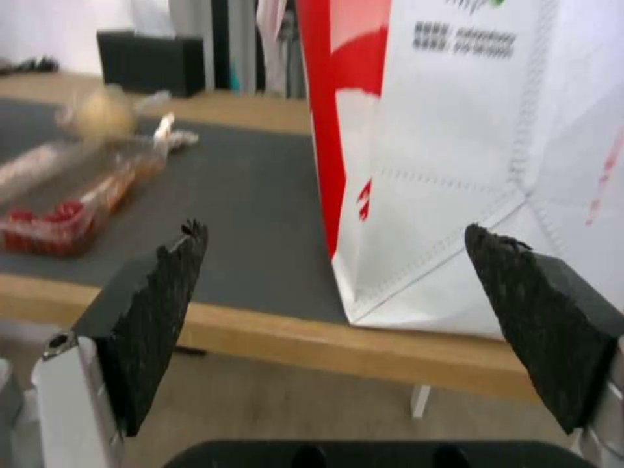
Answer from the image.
Query: How far from the camera would you say the spot at pixel column 423, row 54 is? I need it in centimeters.
Result: 19.7
Query: How far would I have to move to get from the takeout bag at column 468, row 142 to the spot at pixel column 316, row 50 in a straight line? I need it in centimeters.
Result: 12.1
Query: i need the depth for the takeout bag at column 468, row 142
I need it in centimeters.
Result: 20.7
Query: Nearer to camera: the spot at pixel column 452, row 363, or the spot at pixel column 132, row 360?
Result: spot at pixel column 132, row 360
